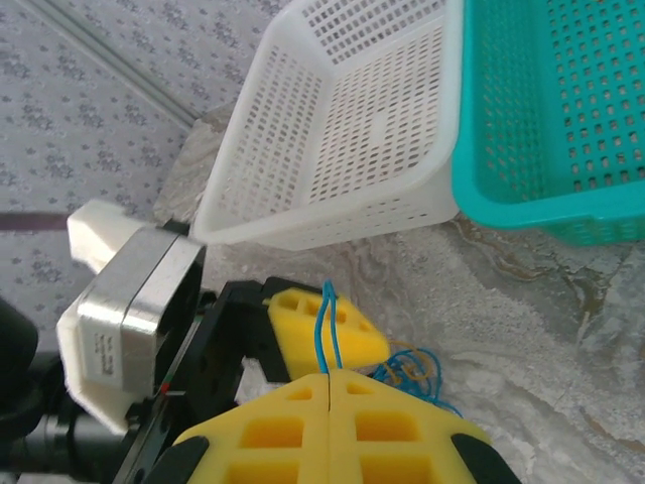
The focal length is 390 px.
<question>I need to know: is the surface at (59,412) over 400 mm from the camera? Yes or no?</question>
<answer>no</answer>
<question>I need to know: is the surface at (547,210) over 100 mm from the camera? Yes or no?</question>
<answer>yes</answer>
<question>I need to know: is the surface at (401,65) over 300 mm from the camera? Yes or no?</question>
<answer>yes</answer>
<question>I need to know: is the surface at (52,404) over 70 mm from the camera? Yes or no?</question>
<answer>yes</answer>
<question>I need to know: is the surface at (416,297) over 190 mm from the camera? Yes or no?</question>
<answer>yes</answer>
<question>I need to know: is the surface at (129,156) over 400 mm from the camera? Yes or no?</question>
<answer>yes</answer>
